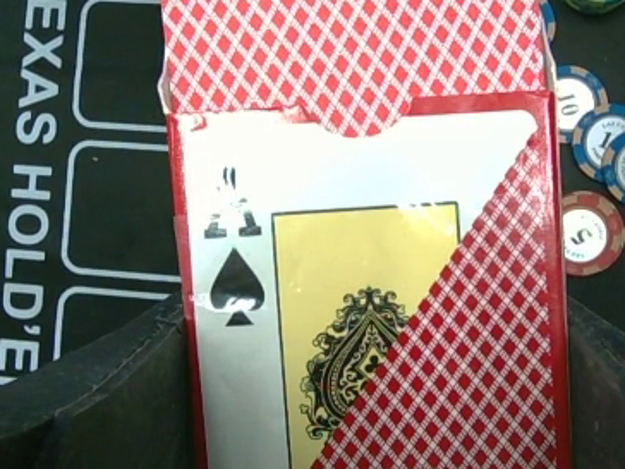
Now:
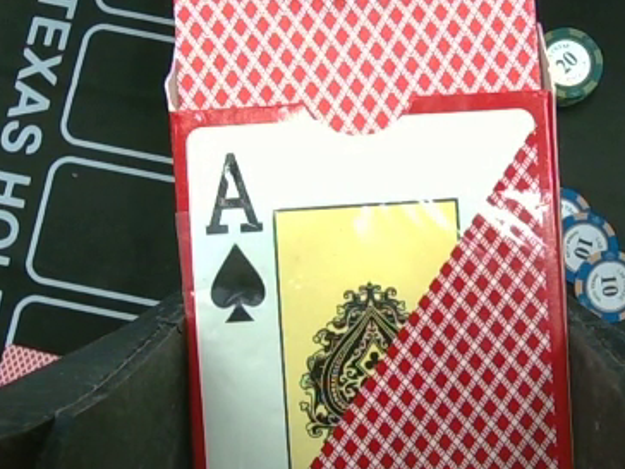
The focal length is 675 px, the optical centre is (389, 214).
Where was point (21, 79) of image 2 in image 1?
[26, 67]
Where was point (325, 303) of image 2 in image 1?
moved
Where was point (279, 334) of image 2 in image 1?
moved
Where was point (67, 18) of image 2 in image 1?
out of view
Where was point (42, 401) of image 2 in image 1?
on the gripper
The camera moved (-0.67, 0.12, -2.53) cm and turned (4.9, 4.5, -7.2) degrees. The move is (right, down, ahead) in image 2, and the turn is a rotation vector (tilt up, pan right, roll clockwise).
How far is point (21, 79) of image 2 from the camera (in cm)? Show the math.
Same point in image 1: (26, 67)
Lens distortion: small
With the camera's turn undone = (26, 67) rotated by (-4.9, -4.5, 7.2) degrees = (-19, 72)
Parallax in x = -19 − 21 = -40 px
Pixels from centre = -19 − 389 = -408 px
Depth = (focal length × move right − pixels from centre × move ahead) ÷ parallax = (675 × (-0.67) − (-408) × (-2.53)) ÷ (-40) = (-452.25 − 1032.24) ÷ (-40) = -1484.49 ÷ (-40) = 37.1 cm
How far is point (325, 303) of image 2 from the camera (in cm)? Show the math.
Same point in image 1: it moved, so can't triangulate
Depth ≈ 11.0 cm
